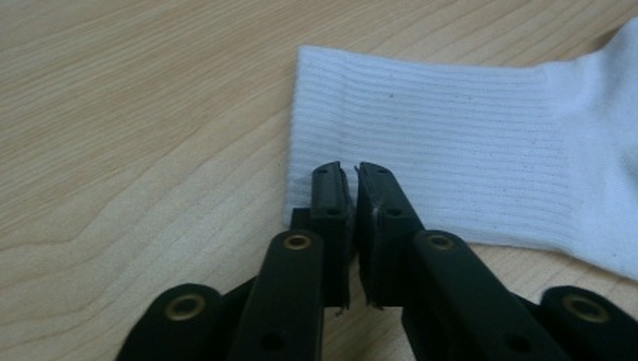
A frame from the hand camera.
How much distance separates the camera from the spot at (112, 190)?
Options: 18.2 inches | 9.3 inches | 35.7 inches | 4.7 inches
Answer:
4.7 inches
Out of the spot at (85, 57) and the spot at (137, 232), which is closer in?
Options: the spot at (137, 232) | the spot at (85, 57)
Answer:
the spot at (137, 232)
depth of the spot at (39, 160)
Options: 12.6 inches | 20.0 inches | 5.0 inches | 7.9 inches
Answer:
5.0 inches
